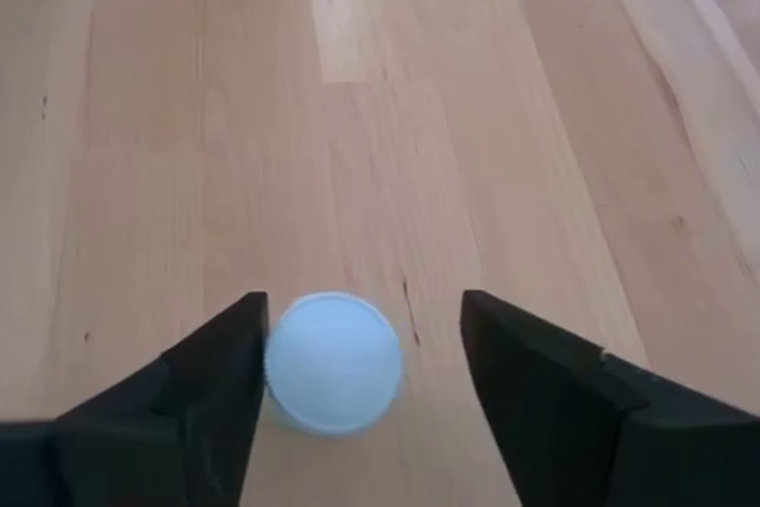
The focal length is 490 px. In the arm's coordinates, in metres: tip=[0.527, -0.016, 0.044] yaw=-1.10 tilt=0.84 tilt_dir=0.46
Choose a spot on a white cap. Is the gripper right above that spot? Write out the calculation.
White cap: at (334, 360)
Spot straight below the gripper: (375, 315)
Offset right in the image ≈ -0.009 m
Offset up in the image ≈ -0.012 m
Image right, in the arm's axes = (cos(yaw), sin(yaw)) = (cos(-1.10), sin(-1.10)) = (0.454, -0.891)
Image up, in the arm's axes = (-sin(yaw), cos(yaw)) = (0.891, 0.454)
Move = offset right × image right + offset up × image up = -0.009 × (0.454, -0.891) + (-0.012) × (0.891, 0.454) = (-0.015, 0.003) m
New position = tip + move = (0.527, -0.016) + (-0.015, 0.003) = (0.512, -0.013) m
Length of the move = √((-0.015)² + 0.003²) = 0.015 m
Lined up (within 0.02 m)? 0.015 < 0.02, so yes
